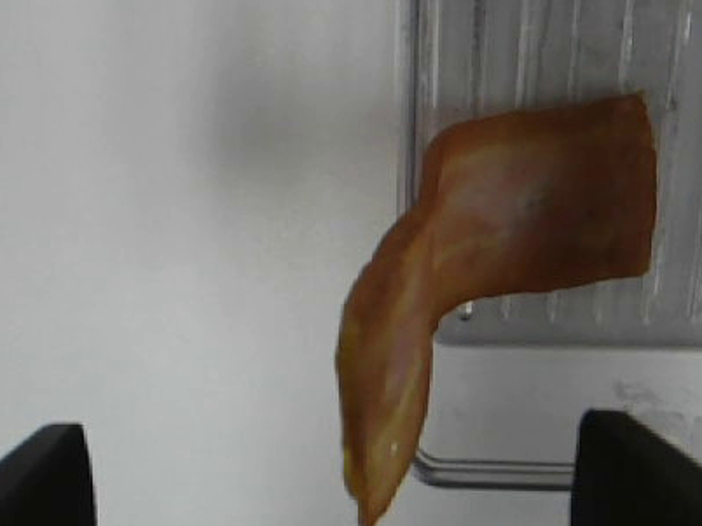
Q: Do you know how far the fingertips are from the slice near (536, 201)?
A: 10.0 centimeters
